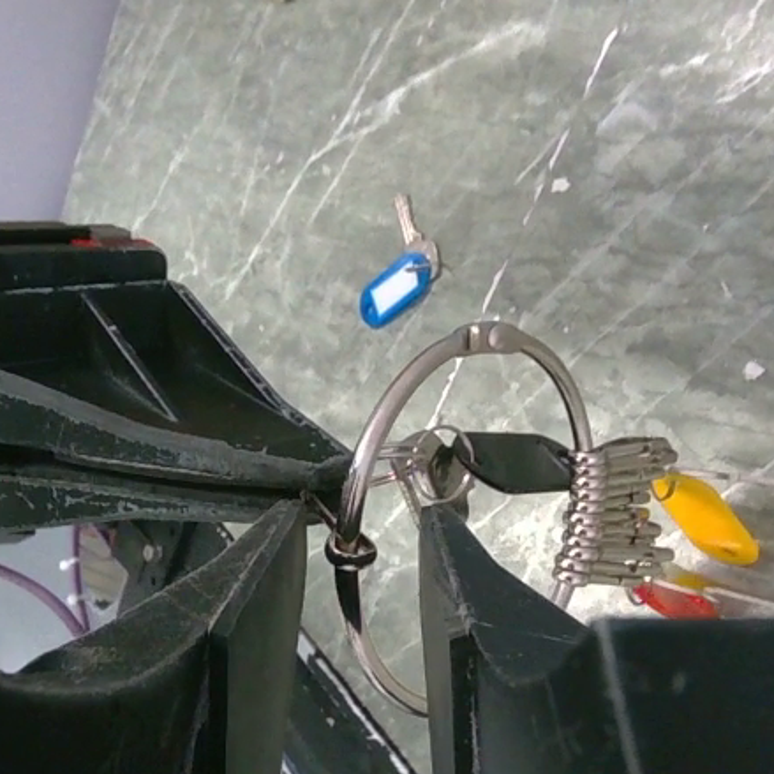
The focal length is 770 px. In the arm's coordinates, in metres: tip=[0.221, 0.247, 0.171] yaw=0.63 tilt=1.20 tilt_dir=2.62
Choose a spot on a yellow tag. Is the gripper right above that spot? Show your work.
Yellow tag: pixel (699, 510)
Where the gripper would land: (363, 515)
Gap right in the image: about 0.007 m
Gap up in the image: about 0.004 m
Image right, in the arm's axes = (cos(yaw), sin(yaw)) = (cos(0.63), sin(0.63)) = (0.808, 0.589)
Image up, in the arm's axes = (-sin(yaw), cos(yaw)) = (-0.589, 0.808)
Move = gap right * image right + gap up * image up = 0.007 * (0.808, 0.589) + 0.004 * (-0.589, 0.808) = (0.003, 0.007) m
Goal = tip + move = (0.221, 0.247) + (0.003, 0.007) = (0.224, 0.254) m
Length of the move = sqrt(0.003^2 + 0.007^2) = 0.008 m
Lined up (within 0.02 m)? 0.008 < 0.02, so yes
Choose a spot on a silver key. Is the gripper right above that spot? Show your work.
Silver key: pixel (418, 245)
Where the gripper would land: (363, 515)
Gap right in the image: about -0.132 m (measured parallel to the ground, though from here the point appears right of the landing spot)
Gap up in the image: about 0.132 m
Image right, in the arm's axes = (cos(yaw), sin(yaw)) = (cos(0.63), sin(0.63)) = (0.808, 0.589)
Image up, in the arm's axes = (-sin(yaw), cos(yaw)) = (-0.589, 0.808)
Move = gap right * image right + gap up * image up = -0.132 * (0.808, 0.589) + 0.132 * (-0.589, 0.808) = (-0.184, 0.029) m
Goal = tip + move = (0.221, 0.247) + (-0.184, 0.029) = (0.037, 0.276) m
Length of the move = sqrt((-0.184)^2 + 0.029^2) = 0.186 m
Lined up (within 0.02 m)? 0.186 >= 0.02, so no
